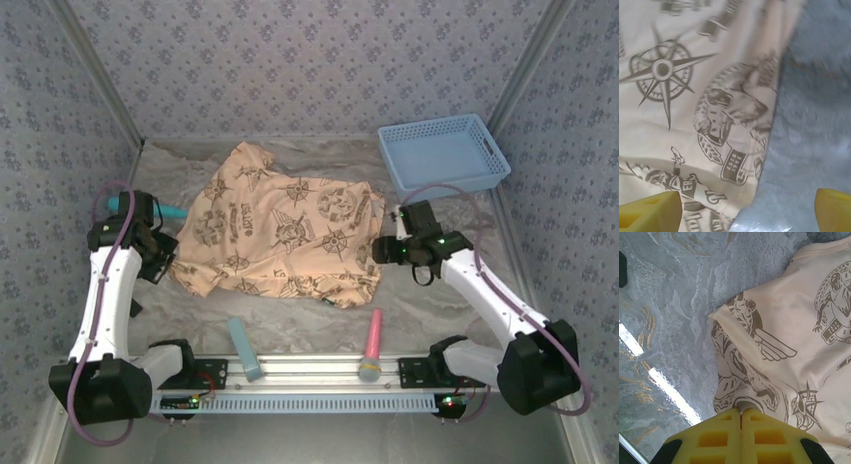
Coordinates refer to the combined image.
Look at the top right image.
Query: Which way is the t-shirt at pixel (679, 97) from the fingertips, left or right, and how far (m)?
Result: 0.074 m to the left.
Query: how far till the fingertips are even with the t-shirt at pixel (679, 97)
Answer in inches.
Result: 5.6 in.
